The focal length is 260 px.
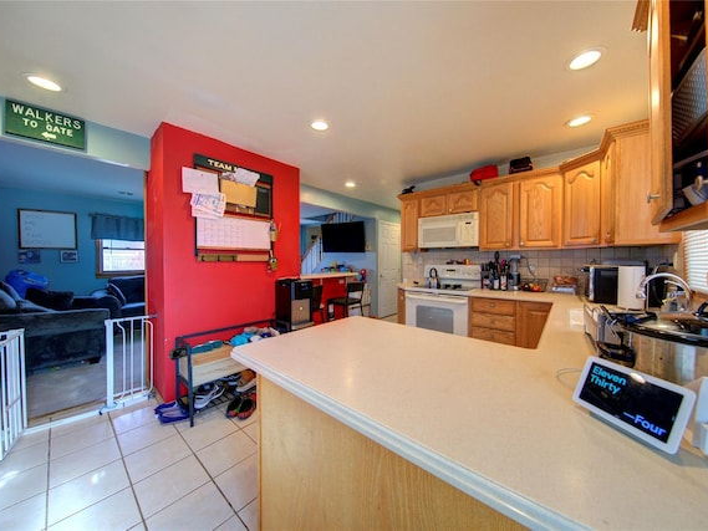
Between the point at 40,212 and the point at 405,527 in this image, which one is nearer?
the point at 405,527

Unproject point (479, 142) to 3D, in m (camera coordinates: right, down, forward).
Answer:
(1.24, -1.20, 2.55)

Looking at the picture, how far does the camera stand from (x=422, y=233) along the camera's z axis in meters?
3.55

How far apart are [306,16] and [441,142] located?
5.54ft

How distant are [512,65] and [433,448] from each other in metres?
2.00

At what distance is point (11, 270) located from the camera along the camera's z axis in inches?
175

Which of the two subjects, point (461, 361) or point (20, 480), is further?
point (20, 480)

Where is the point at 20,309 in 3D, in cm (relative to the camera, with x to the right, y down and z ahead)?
(-344, 45, 287)

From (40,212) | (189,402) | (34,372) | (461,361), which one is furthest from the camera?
(40,212)

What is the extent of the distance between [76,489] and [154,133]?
2.56m

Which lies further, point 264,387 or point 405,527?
point 264,387

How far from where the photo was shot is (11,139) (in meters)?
1.94

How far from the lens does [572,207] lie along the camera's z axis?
2.46 metres

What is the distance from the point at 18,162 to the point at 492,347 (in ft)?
17.7

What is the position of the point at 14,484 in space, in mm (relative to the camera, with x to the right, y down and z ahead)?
(-1901, 1231, 1555)

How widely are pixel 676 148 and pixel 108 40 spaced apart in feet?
8.11

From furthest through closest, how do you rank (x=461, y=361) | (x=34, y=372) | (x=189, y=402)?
(x=34, y=372) > (x=189, y=402) > (x=461, y=361)

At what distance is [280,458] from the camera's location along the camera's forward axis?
1004 mm

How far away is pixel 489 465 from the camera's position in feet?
1.52

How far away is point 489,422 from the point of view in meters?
0.58

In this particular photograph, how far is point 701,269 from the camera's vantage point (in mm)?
1530

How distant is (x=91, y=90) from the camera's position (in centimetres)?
182

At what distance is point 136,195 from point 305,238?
408 cm
